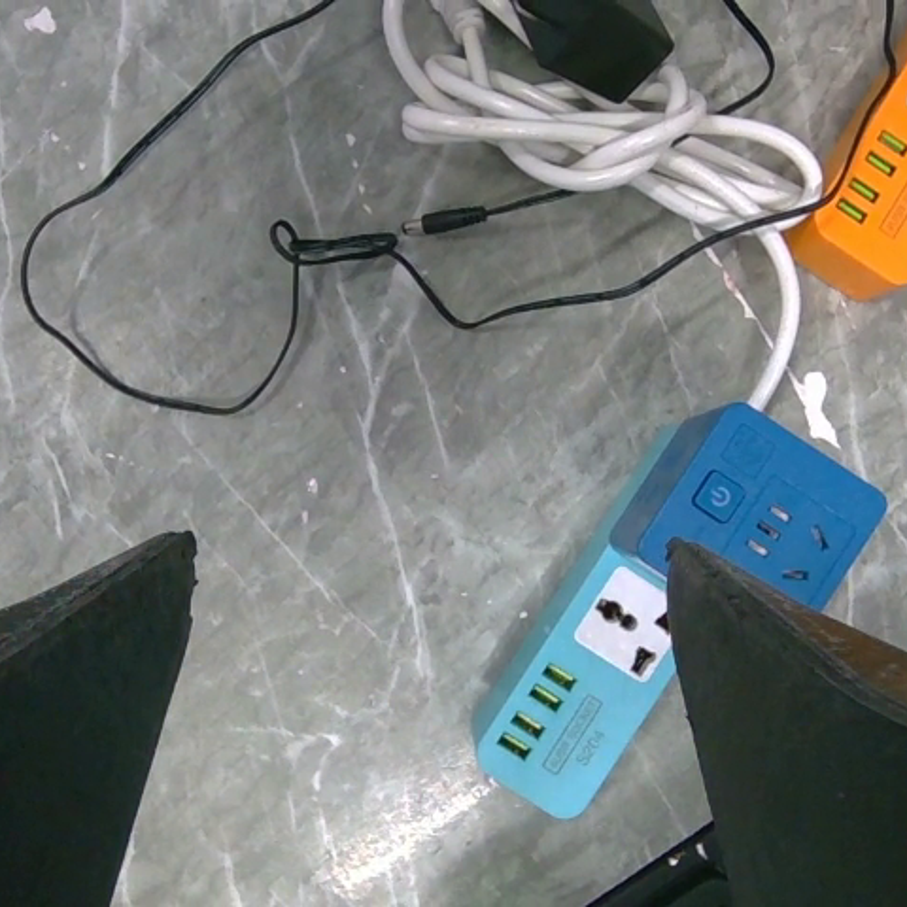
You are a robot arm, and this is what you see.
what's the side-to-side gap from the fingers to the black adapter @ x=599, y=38 right 5.3 centimetres
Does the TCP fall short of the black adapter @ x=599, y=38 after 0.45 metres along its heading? nope
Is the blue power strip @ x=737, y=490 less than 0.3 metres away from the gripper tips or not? yep
